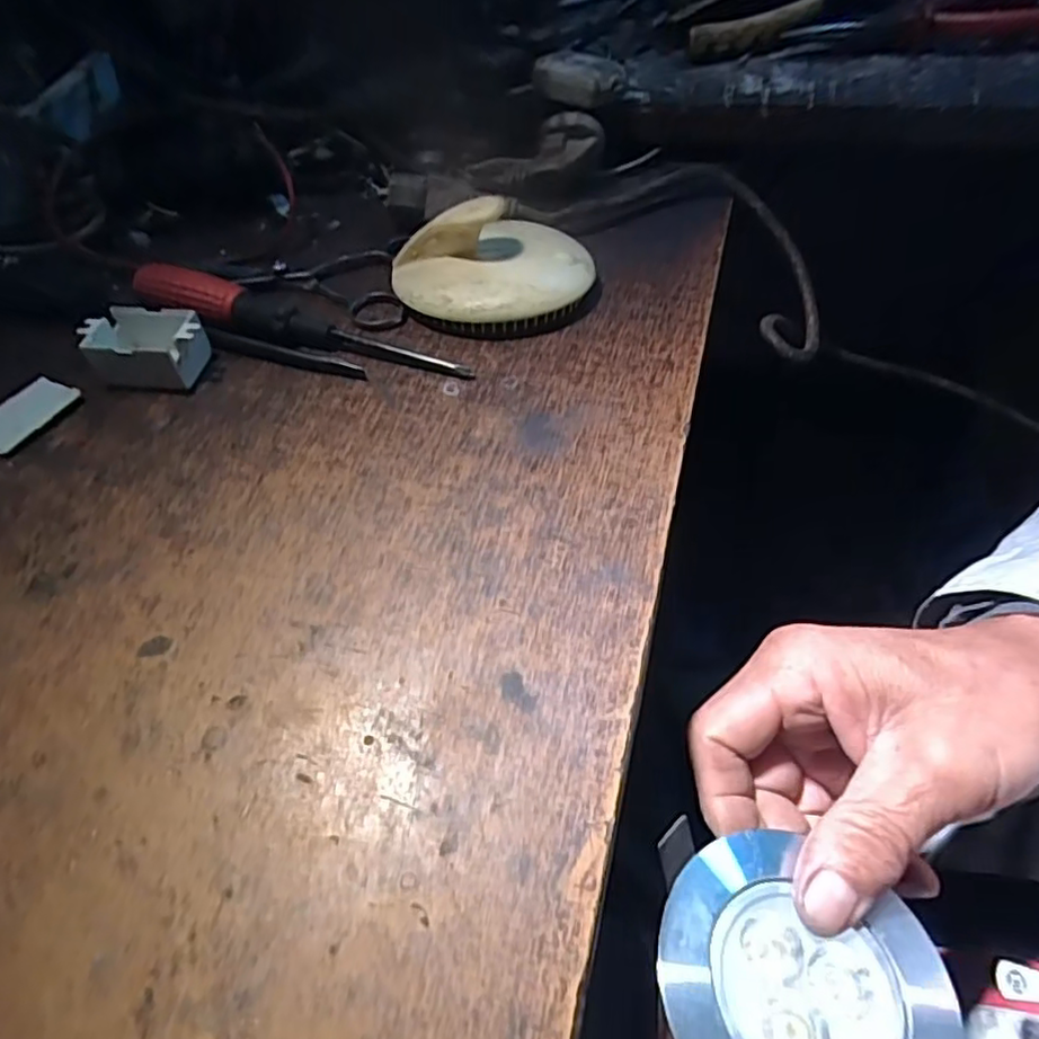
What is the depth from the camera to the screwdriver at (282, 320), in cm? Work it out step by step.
Edge pixels: (147, 264), (461, 378)
True span parallel to the image plane ~ 15.0 cm
Apparent span = sqrt((461 - 147)**2 + (378 - 264)**2) = 334 px
Focal length ~ 680 px
Depth = focal length * true span / apparent span = 680 * 15.0 / 334 = 30.5 cm
